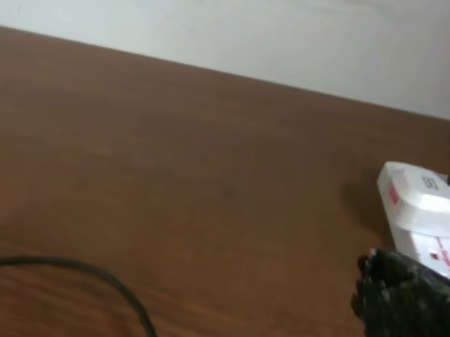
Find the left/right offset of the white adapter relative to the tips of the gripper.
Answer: Right: 20.8 cm
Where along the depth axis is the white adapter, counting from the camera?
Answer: 32.7 cm
